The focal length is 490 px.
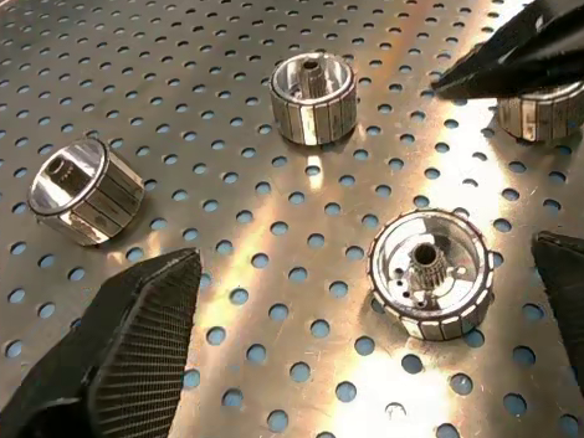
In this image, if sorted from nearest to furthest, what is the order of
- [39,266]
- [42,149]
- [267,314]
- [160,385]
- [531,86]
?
[160,385] → [531,86] → [267,314] → [39,266] → [42,149]

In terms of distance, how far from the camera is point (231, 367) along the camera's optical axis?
0.157 metres

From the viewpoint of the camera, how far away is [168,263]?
0.090 meters

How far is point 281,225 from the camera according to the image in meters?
0.190

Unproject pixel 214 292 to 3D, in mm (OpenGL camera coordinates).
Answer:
(-27, -26, -175)

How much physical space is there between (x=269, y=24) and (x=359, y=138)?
10.7cm

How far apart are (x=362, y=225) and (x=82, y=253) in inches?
4.28

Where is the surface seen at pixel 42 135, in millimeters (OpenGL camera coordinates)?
(-121, 40, -240)

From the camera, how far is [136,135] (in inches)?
9.06

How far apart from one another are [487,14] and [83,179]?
8.64 inches

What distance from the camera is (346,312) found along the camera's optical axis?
0.163 m

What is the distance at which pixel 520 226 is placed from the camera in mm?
173

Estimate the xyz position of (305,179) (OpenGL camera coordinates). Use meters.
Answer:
(0.005, 0.016, -0.200)

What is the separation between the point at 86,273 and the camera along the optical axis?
18.8 centimetres

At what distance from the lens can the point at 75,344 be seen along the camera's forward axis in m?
0.069

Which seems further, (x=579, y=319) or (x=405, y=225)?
(x=405, y=225)

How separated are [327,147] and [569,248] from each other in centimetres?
13.2

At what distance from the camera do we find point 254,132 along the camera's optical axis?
0.725 feet

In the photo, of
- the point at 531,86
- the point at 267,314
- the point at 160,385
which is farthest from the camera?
the point at 267,314

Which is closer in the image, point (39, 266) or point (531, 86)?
point (531, 86)

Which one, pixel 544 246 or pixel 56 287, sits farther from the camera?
pixel 56 287

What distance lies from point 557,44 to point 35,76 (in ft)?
0.881

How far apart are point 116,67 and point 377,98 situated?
144 mm
